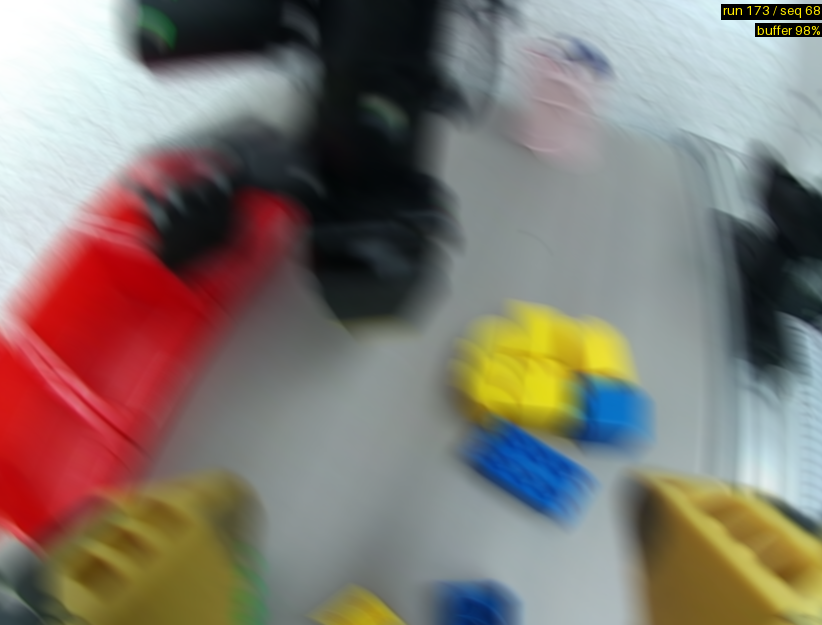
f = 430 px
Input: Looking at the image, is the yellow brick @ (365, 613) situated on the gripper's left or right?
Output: left
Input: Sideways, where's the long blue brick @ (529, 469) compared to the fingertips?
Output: 54mm right
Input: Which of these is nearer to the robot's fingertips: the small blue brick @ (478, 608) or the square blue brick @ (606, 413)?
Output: the small blue brick
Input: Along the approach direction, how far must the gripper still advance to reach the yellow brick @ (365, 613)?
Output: approximately 24mm
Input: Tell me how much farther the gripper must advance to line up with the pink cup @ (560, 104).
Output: approximately 399mm
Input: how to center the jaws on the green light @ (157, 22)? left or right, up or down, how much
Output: 97mm left, 124mm up
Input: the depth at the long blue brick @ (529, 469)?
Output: approximately 224mm
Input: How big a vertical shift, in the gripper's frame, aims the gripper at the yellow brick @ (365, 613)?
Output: 144mm down
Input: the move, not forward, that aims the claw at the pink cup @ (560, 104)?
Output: 139mm right, 82mm up
